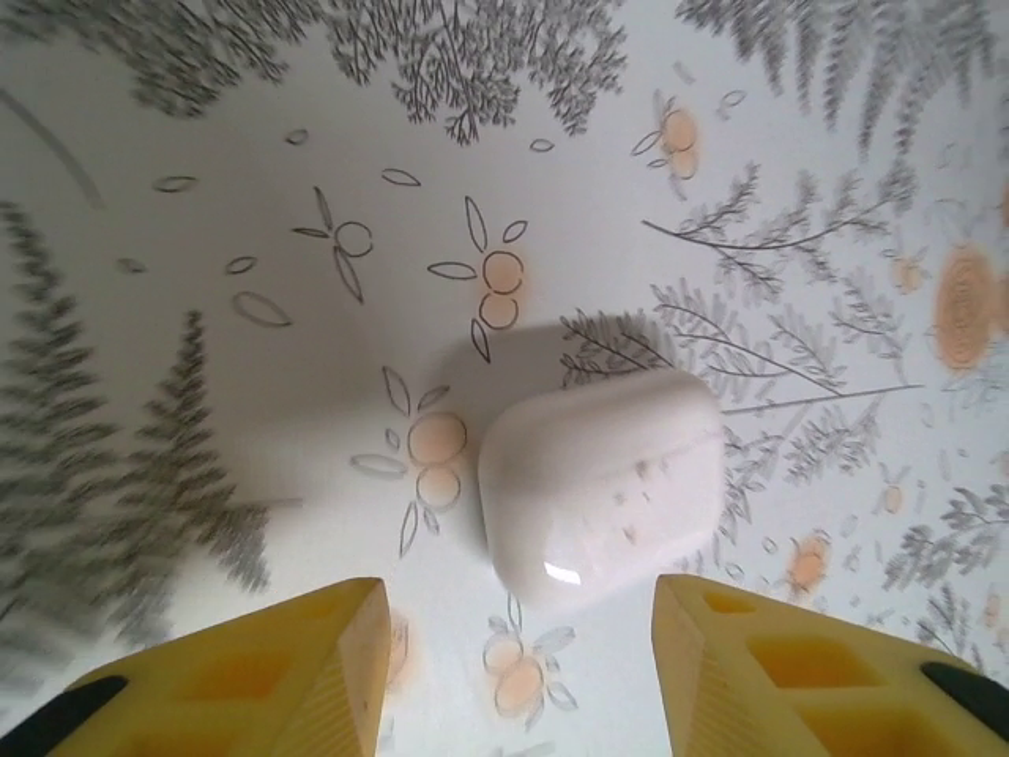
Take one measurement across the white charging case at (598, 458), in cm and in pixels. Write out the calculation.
True size: about 4.2 cm
Opposite edges: (581, 387), (629, 584)
Apparent size = sqrt((629 - 581)^2 + (584 - 387)^2) = 203 px
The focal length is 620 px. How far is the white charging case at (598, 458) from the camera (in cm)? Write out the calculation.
Distance = focal length * true size / apparent size = 620 * 4.2 / 203 = 12.8 cm
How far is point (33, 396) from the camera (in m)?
0.09
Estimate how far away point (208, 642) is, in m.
0.07
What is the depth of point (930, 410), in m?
0.22
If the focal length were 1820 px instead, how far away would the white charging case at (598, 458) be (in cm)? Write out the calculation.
Distance = focal length * true size / apparent size = 1820 * 4.2 / 203 = 37.7 cm
